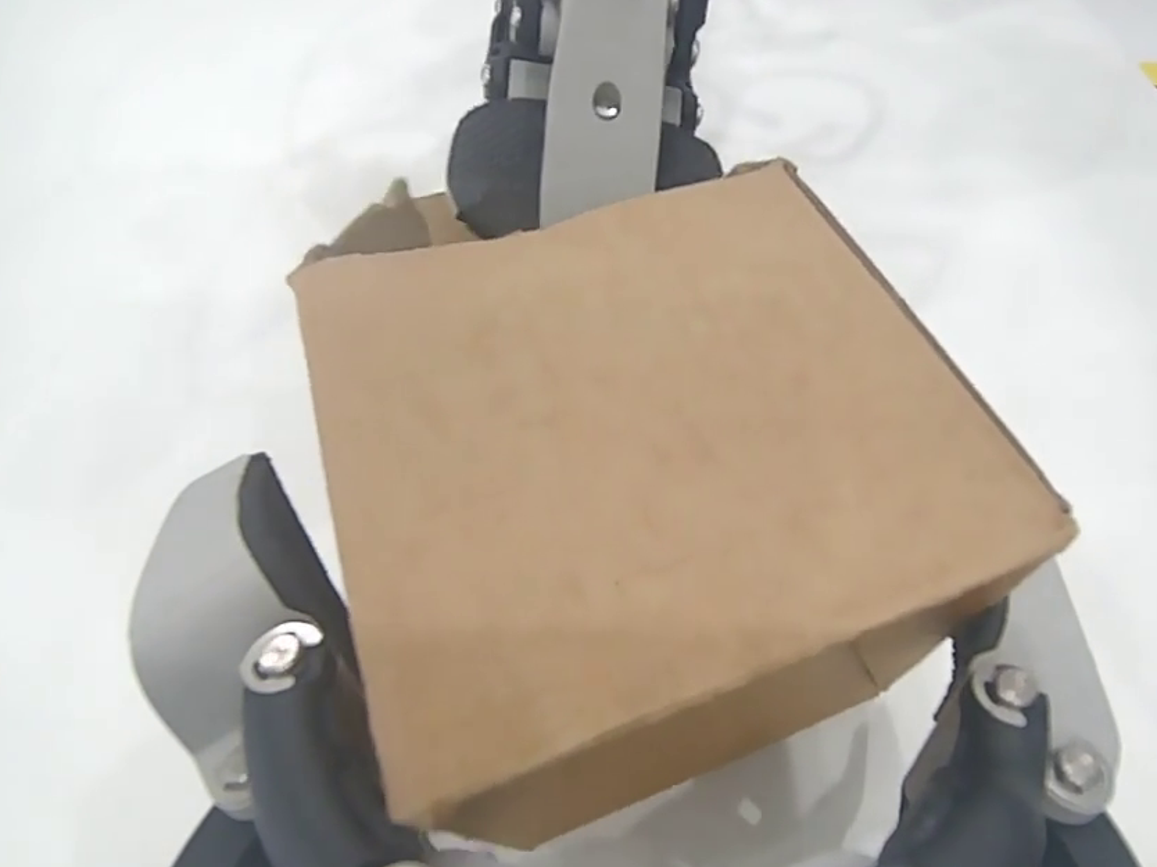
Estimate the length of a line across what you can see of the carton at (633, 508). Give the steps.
Actual span ≈ 8.5 cm
Edges: (343, 574), (1002, 425)
Apparent span = √((1002 - 343)² + (574 - 425)²) = 676 px
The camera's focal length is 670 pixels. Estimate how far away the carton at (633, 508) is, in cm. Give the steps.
Distance = focal length × actual span / apparent span = 670 × 8.5 / 676 = 8.4 cm
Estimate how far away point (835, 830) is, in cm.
13.0
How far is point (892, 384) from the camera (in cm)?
9.1
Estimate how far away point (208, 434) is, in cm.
17.8
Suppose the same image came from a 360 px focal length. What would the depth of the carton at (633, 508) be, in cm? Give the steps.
Distance = focal length × actual span / apparent span = 360 × 8.5 / 676 = 4.5 cm
